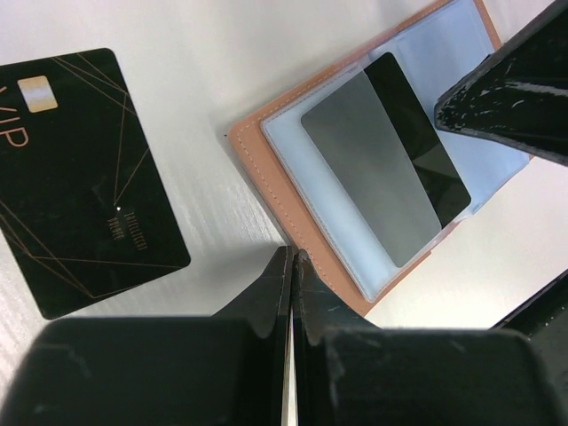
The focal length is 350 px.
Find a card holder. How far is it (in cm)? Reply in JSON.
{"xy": [361, 252], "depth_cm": 15.7}
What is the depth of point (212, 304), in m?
0.141
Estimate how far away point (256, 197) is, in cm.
14.5
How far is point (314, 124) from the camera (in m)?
0.147
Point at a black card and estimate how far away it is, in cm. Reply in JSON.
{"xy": [90, 226], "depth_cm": 12.3}
